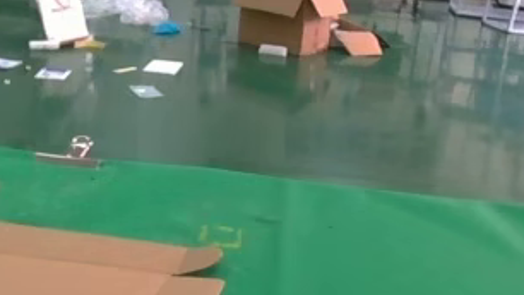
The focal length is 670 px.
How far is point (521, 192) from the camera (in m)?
2.777
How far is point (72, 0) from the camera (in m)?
3.927
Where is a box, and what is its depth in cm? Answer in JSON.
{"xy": [286, 18], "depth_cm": 412.7}
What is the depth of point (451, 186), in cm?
275.9
